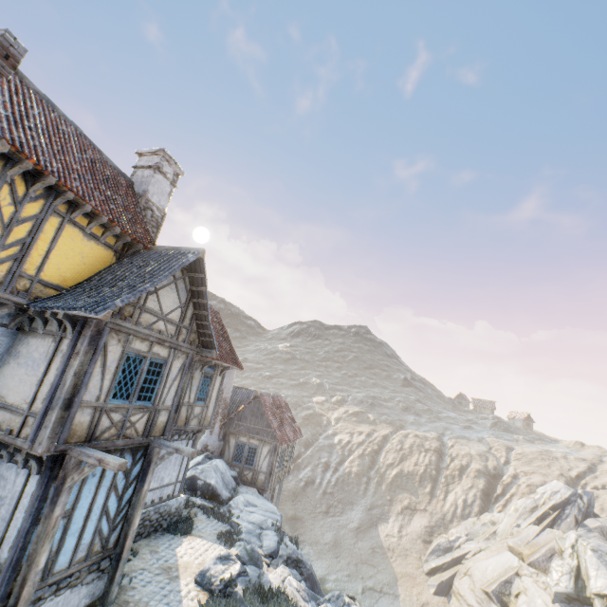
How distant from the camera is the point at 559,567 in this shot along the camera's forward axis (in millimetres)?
22672

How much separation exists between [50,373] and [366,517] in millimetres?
41787

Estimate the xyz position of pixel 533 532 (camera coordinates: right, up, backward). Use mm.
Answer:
(21195, -21108, -27969)

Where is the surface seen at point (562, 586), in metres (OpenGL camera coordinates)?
(18.39, -20.07, -21.52)

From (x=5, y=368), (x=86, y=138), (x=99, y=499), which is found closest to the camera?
(x=5, y=368)

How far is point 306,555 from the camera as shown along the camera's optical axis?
31359mm

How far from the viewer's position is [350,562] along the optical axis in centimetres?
3094

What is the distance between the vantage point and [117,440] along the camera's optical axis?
8.15 metres

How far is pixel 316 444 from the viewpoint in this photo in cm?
5169

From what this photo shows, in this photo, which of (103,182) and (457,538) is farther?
(457,538)

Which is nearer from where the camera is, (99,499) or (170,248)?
(99,499)

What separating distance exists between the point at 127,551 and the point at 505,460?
59071 millimetres

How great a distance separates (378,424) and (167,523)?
5742 centimetres

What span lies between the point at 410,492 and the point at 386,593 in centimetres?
1616

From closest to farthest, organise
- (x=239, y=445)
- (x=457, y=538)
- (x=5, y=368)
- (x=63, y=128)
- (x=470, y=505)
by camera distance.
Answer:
1. (x=5, y=368)
2. (x=63, y=128)
3. (x=239, y=445)
4. (x=457, y=538)
5. (x=470, y=505)

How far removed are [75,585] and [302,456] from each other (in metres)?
45.0

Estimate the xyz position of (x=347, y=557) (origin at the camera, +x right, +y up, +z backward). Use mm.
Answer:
(4602, -26476, -31672)

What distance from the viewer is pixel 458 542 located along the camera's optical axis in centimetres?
3238

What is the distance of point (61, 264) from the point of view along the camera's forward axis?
26.3 feet

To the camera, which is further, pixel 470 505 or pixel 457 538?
pixel 470 505

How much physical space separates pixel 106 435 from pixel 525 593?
3292 cm

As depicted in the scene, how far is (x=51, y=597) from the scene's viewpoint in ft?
23.2

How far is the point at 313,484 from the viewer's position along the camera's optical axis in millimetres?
42375
